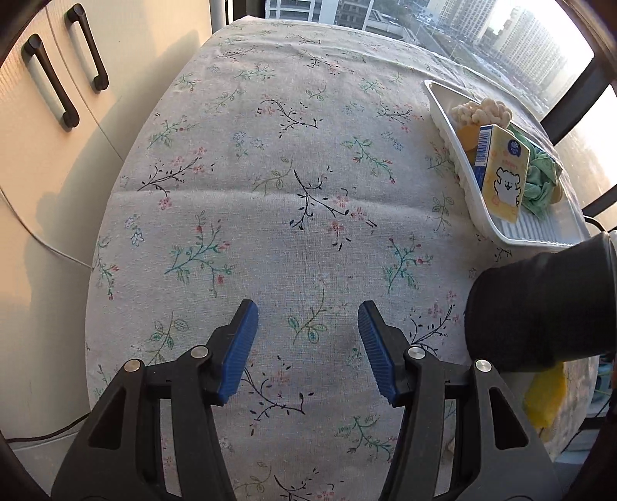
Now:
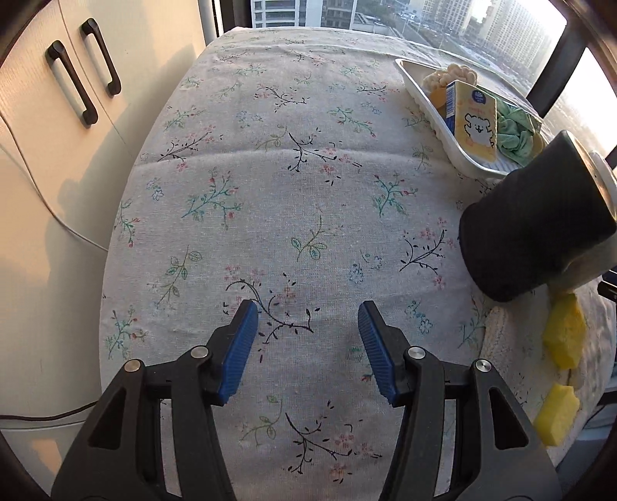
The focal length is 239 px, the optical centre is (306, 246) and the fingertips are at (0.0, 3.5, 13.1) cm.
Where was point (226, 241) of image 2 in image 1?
[215, 311]
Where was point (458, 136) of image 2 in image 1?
[485, 193]
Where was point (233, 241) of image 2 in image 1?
[222, 312]
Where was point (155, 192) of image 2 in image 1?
[134, 234]
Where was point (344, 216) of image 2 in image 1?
[349, 291]
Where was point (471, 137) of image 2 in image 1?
[499, 195]
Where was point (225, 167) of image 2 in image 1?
[215, 213]
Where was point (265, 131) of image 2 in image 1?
[266, 165]
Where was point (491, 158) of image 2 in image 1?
[513, 218]
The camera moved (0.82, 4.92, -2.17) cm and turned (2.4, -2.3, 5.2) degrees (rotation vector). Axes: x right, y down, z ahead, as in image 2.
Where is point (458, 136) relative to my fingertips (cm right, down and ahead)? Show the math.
In image 1: (485, 193)
Lens distortion: too large to triangulate
Depth ≈ 16.4 cm
Right of the camera ≈ 13.5 cm
Down from the camera ≈ -9.8 cm
Offset = (right, down, depth) - fingertips = (13.5, -9.8, 16.4) - (0.0, 3.5, 13.1) = (13.5, -13.3, 3.3) cm
Between the fingers? no
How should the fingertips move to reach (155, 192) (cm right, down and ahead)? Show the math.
In image 1: (134, 234)
Lens distortion: too large to triangulate
Depth ≈ 15.4 cm
Right of the camera ≈ -11.7 cm
Down from the camera ≈ -4.2 cm
Offset = (right, down, depth) - fingertips = (-11.7, -4.2, 15.4) - (0.0, 3.5, 13.1) = (-11.7, -7.7, 2.3) cm
Between the fingers? no
